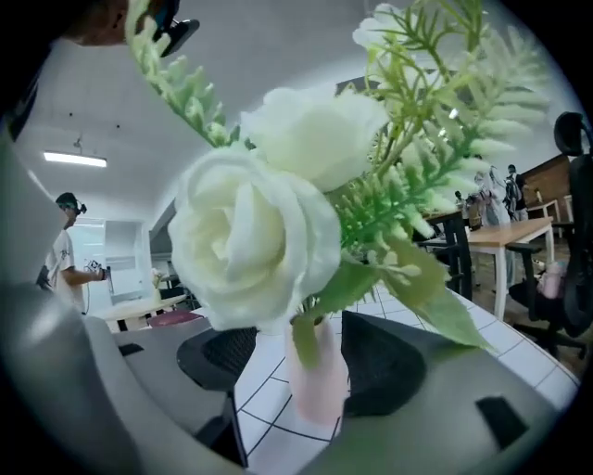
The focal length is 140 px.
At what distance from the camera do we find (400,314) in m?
0.245

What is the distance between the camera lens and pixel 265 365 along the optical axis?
0.625ft

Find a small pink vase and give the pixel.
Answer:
[315, 370]

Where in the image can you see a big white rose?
(246,242)

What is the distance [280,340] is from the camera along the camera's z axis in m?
0.269

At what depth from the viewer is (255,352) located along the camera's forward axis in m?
0.236

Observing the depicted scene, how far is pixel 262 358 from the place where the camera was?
21.2cm
